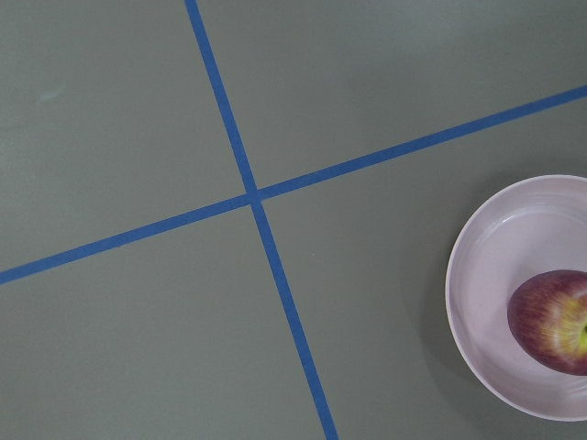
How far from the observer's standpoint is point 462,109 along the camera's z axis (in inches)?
15.22

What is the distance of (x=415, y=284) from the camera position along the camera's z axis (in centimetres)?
37.1

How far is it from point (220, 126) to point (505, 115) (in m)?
0.258

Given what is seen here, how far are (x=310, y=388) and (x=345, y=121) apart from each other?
234 millimetres

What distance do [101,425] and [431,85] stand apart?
16.18 inches

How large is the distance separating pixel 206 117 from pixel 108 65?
0.100 m

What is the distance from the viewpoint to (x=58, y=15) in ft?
1.258

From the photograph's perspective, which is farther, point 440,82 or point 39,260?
point 440,82

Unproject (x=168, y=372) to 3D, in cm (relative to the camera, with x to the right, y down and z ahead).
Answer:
(-10.5, 12.7, 35.8)

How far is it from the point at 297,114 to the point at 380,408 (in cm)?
26.5

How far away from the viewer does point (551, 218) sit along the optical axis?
1.217 feet

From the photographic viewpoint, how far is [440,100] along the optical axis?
387 mm

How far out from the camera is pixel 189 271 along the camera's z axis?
36.6cm

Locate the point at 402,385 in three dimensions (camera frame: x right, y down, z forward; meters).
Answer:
(0.093, 0.140, 0.363)

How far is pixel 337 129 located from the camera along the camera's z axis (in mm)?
382

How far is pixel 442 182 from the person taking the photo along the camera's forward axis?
380mm

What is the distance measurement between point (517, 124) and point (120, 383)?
1.364 ft

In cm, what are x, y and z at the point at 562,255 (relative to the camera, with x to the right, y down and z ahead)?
(23.4, 2.9, 36.9)

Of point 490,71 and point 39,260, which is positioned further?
point 490,71

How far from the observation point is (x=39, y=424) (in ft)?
1.151
